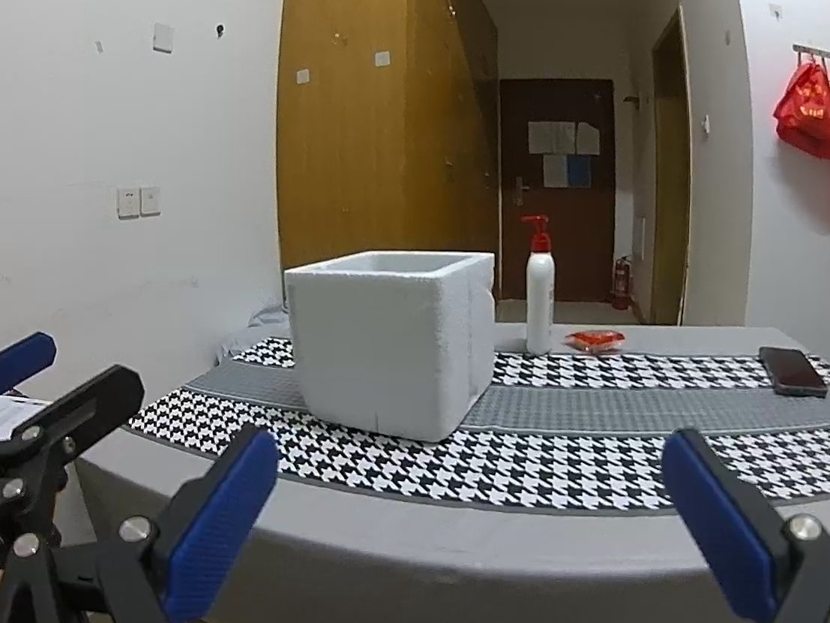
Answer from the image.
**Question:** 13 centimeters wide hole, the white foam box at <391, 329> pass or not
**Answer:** No.

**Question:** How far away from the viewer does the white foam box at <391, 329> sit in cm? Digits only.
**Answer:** 41.2

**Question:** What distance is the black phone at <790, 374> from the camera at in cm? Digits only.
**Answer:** 50.5

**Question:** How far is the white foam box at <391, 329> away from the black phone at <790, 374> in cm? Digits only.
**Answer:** 52.0

